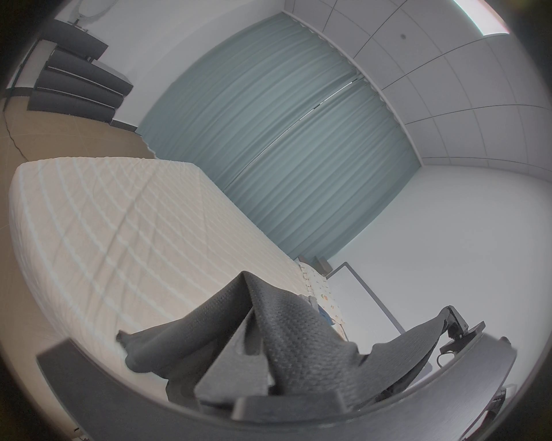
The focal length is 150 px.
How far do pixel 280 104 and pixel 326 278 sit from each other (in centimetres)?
223.6

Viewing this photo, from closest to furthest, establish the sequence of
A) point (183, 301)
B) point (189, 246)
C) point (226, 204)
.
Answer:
point (183, 301)
point (189, 246)
point (226, 204)

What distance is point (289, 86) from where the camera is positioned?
1448mm

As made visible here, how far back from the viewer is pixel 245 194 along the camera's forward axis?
1.788 m

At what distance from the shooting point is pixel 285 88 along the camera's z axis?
57.27 inches

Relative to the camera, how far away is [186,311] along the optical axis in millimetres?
345

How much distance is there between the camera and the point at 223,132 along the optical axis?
157.3 centimetres

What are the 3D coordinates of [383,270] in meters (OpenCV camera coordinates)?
(1.105, 0.519, 1.281)

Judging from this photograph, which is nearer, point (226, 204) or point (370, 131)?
point (226, 204)

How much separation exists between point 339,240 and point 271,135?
1661mm

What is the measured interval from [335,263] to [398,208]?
1.170 metres

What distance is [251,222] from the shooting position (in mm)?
1503

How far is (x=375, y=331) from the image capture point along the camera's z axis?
0.877 metres

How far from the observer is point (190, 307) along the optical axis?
0.366 meters

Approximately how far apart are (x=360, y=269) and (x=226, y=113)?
241.9 centimetres

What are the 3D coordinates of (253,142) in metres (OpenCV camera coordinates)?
(-0.257, -0.916, 1.625)

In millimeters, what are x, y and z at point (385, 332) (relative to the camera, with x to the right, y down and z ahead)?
(854, 872, 814)

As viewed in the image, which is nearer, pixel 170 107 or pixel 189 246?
pixel 189 246

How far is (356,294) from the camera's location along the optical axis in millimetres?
1297

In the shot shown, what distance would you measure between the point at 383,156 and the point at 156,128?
316.2 centimetres

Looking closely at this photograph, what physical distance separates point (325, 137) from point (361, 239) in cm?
142.0

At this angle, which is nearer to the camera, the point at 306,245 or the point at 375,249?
the point at 375,249

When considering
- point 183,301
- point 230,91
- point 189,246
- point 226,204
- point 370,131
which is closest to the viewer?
point 183,301
